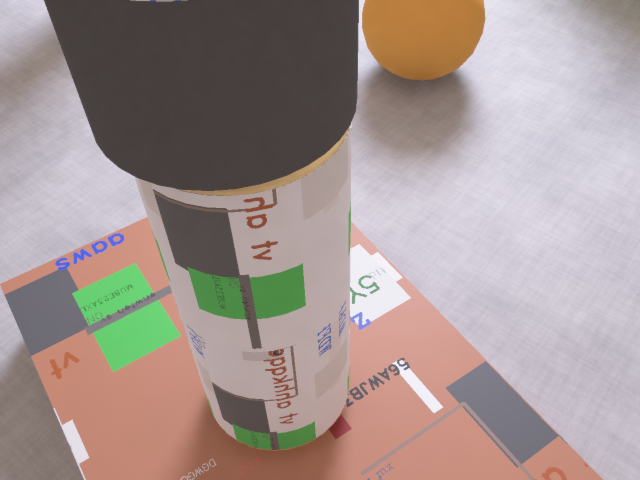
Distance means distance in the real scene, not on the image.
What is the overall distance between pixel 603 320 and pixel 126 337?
0.702ft

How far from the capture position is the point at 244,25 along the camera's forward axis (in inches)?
4.11

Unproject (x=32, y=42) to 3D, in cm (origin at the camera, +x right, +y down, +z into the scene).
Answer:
(-21.0, -14.4, 47.8)

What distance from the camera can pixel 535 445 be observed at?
0.232m

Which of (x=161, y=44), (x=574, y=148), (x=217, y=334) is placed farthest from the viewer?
(x=574, y=148)

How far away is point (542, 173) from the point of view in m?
0.371

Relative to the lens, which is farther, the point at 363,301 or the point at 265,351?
the point at 363,301

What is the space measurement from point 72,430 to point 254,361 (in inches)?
3.88

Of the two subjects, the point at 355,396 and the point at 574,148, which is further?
the point at 574,148

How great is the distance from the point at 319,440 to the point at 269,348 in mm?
71

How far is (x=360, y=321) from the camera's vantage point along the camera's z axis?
0.269 m

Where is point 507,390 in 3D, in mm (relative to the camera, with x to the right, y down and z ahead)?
(70, 56, 246)

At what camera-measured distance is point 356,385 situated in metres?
0.249

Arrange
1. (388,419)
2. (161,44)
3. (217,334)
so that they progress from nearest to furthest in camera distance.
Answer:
(161,44) → (217,334) → (388,419)

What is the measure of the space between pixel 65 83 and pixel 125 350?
252 millimetres

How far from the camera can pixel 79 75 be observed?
0.121 metres

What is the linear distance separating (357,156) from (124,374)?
0.629 feet

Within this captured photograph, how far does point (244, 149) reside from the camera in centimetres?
12.2

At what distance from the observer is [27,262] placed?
33.8cm

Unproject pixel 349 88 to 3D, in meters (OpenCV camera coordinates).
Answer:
(0.006, -0.031, 0.134)

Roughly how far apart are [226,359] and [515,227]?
208 millimetres

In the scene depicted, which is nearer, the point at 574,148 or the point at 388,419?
the point at 388,419

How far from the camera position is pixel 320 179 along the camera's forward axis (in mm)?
143
